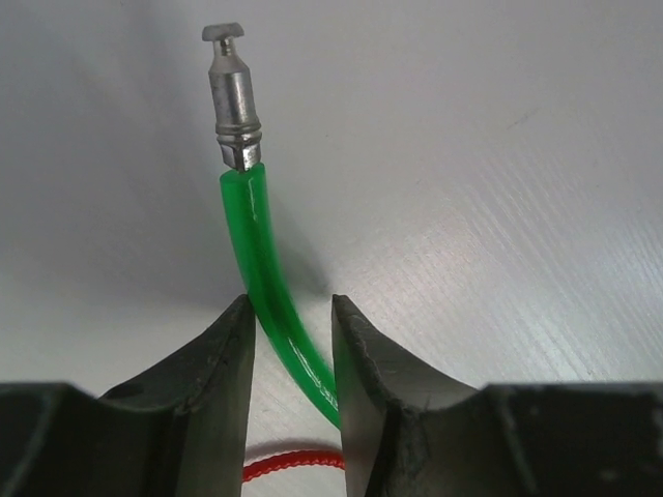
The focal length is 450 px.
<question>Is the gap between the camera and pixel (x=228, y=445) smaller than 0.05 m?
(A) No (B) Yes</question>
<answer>A</answer>
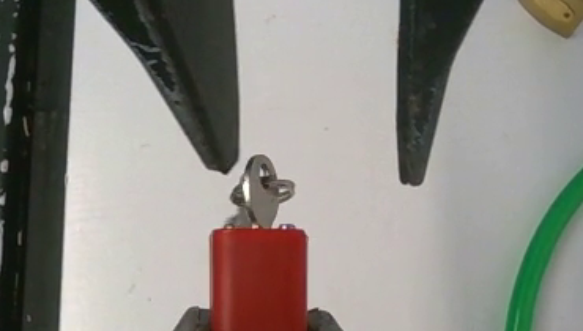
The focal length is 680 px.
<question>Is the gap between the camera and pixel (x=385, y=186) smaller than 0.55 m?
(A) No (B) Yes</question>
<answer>B</answer>
